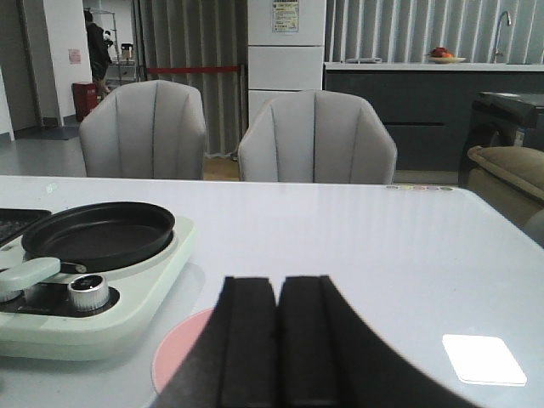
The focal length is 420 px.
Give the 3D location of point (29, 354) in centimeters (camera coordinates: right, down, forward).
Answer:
(-20.7, 13.8, 36.3)

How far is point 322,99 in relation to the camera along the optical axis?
4.576 feet

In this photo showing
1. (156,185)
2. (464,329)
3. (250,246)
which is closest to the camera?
(464,329)

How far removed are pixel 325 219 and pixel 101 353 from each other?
45.9 cm

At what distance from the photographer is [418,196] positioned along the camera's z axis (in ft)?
2.849

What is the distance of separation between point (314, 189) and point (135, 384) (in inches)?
23.43

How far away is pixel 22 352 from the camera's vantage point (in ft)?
1.188

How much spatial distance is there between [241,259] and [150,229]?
0.439ft

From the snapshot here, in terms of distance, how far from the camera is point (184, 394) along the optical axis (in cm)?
6.9

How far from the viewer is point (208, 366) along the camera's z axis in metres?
0.077

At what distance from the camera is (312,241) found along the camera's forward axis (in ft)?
2.144

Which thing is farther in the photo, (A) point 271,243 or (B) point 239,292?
(A) point 271,243

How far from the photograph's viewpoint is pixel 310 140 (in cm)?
138.9

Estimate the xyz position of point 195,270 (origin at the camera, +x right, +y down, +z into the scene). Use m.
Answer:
(-0.100, 0.103, 0.563)

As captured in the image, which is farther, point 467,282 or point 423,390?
point 467,282

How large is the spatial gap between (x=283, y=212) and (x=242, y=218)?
80 millimetres

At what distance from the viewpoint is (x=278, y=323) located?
9.3 cm

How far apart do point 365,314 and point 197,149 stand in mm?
1174

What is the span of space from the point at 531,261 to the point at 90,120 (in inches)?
58.54

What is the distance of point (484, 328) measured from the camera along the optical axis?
0.455 meters

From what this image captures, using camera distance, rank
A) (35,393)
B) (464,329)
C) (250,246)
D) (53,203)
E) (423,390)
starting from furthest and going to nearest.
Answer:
(53,203) → (250,246) → (464,329) → (35,393) → (423,390)

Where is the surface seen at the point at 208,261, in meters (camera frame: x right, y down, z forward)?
(-0.085, 0.094, 0.587)
